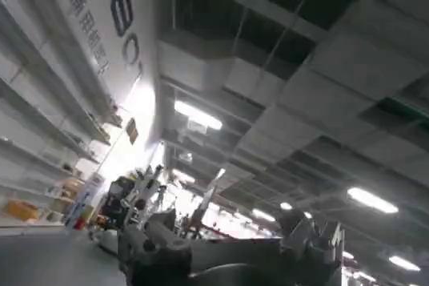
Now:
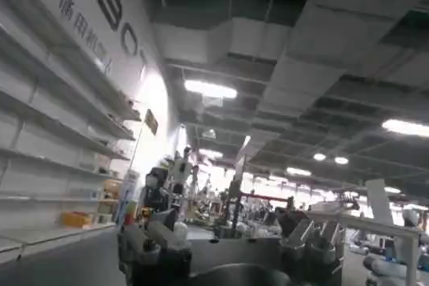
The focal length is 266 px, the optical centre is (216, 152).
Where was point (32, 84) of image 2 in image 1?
[18, 65]
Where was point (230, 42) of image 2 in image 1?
[226, 78]
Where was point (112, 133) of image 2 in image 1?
[88, 132]
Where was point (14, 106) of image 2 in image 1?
out of view
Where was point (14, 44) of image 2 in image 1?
[12, 23]
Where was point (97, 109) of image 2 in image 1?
[79, 106]
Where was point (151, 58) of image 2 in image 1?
[148, 71]
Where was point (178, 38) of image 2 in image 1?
[179, 60]
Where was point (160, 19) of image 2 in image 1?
[167, 39]
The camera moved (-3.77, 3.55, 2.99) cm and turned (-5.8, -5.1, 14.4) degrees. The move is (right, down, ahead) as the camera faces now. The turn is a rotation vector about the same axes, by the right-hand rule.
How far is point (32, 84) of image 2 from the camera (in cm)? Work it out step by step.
Match in image 1: (18, 65)
Lens distortion: small
With the camera's turn undone = (18, 65) rotated by (5.8, 5.1, -14.4) degrees = (30, 89)
Shift in y = 89 - 84 = 5 px, too small to triangulate
Estimated depth ≈ 218.3 cm
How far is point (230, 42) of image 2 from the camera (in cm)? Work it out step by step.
Match in image 1: (226, 78)
Lens distortion: small
With the camera's turn undone = (226, 78) rotated by (5.8, 5.1, -14.4) degrees = (227, 45)
Shift in x = 227 - 230 = -3 px, too small to triangulate
Estimated depth ≈ 494.9 cm
